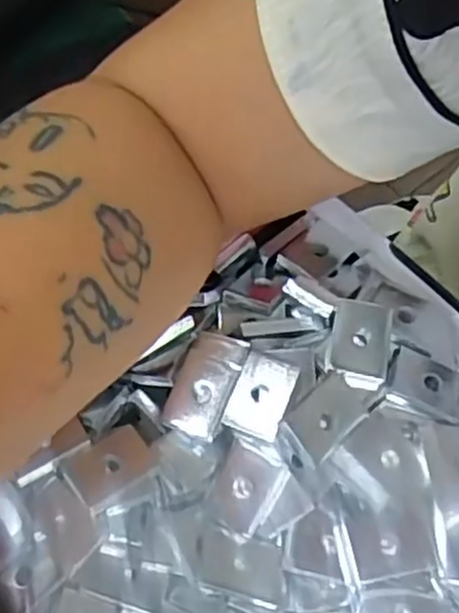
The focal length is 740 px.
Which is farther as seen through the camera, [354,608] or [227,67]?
[354,608]

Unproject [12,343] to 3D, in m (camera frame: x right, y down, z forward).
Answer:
(-0.050, 0.009, 0.168)

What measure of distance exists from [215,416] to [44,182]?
103mm

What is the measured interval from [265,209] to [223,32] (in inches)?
2.35

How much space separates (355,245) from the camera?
303 mm

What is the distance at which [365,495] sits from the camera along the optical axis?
252 millimetres

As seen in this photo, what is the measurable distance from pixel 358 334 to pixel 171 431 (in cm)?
7.6

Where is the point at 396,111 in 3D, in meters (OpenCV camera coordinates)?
(0.046, -0.054, 0.211)

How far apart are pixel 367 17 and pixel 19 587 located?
20.4 centimetres

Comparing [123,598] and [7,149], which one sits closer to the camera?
[7,149]

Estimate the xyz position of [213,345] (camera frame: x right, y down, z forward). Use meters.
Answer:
(-0.006, 0.014, 0.265)

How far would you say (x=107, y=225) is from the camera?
0.647ft

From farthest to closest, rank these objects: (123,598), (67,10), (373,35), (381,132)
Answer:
(67,10) > (123,598) > (381,132) > (373,35)

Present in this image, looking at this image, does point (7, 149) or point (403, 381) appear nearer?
point (7, 149)

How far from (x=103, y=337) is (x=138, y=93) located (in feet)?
0.288

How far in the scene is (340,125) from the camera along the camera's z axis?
0.217 m

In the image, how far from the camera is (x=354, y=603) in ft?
0.832

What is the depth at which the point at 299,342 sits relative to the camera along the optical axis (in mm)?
274

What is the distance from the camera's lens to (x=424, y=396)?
26.5 cm

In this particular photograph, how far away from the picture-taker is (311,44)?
0.678 ft

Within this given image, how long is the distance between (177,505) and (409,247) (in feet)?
0.682

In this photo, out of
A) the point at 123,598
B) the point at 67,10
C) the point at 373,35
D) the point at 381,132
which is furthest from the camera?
the point at 67,10

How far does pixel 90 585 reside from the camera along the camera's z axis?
0.251m
